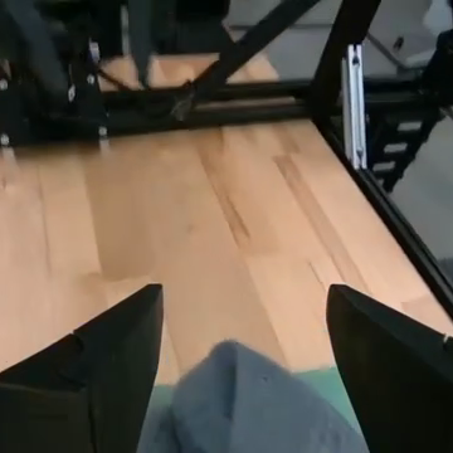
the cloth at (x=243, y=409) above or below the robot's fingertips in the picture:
below
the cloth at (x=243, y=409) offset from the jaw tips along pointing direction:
5 centimeters
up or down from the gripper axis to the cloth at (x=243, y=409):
down
